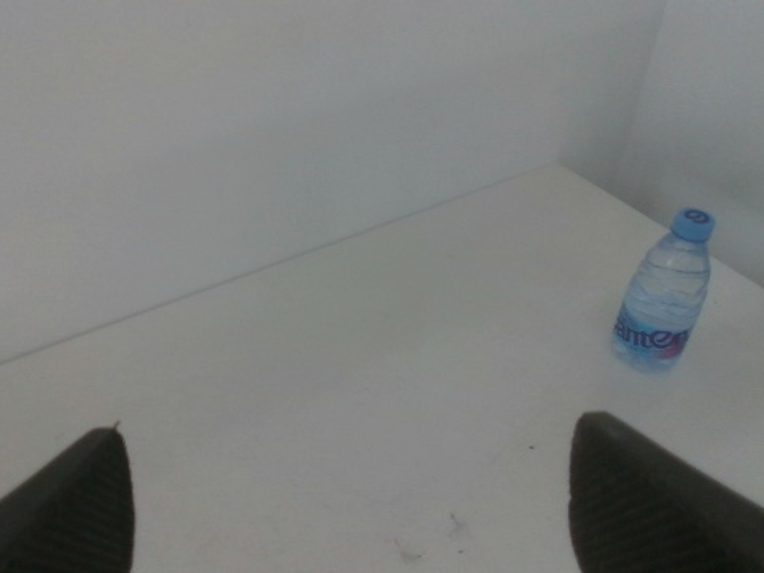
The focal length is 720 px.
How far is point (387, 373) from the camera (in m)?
0.69
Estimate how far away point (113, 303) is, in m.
0.73
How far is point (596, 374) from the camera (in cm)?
68.4
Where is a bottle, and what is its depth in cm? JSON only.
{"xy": [664, 300], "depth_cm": 61.9}
